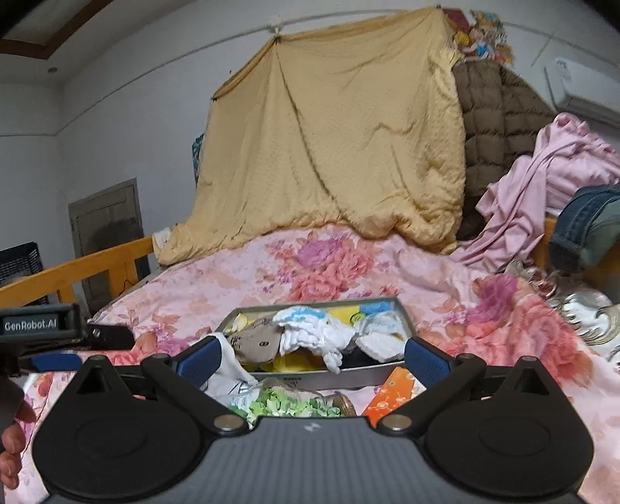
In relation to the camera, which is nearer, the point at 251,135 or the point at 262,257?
the point at 262,257

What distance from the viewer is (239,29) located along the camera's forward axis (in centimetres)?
116.3

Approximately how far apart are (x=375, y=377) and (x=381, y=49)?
1.387 metres

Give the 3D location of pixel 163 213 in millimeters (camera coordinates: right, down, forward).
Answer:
(-898, -340, 1534)

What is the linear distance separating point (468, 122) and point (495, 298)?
60.6 cm

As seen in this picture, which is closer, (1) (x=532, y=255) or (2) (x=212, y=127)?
(1) (x=532, y=255)

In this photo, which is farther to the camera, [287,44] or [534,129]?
[287,44]

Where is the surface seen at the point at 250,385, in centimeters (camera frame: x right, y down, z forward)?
(-8.2, 15.2, 35.1)

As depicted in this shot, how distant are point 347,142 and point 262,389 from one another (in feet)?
3.260

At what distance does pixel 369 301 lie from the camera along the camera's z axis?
1.954 feet

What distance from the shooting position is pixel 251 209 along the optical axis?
1012mm

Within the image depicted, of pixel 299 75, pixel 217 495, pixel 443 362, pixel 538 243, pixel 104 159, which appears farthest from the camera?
pixel 104 159

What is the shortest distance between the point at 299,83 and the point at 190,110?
0.668 metres

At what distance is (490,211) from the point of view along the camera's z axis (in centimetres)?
62.8

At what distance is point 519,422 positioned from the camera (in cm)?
4.6

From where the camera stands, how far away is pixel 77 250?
5.876 ft

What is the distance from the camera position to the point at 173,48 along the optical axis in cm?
124.4

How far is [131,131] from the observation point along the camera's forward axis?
1438mm

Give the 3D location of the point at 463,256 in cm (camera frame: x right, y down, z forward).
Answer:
(34.5, -3.1, 59.9)

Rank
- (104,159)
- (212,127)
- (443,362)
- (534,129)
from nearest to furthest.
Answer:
(443,362), (534,129), (212,127), (104,159)

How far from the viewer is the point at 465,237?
0.821 meters

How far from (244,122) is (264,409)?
4.295 ft

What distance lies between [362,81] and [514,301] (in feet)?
3.757
